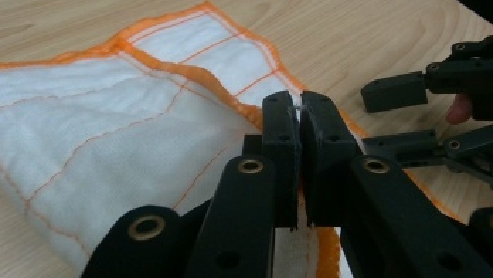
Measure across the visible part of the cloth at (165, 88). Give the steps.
Physical size ~ 18.0 cm
Endpoints: (0, 184), (257, 36)
Size in the image = sqrt((257 - 0)**2 + (184 - 36)**2) = 297 px
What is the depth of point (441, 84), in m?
0.199
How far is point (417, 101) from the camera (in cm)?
20.8
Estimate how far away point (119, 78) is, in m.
0.191
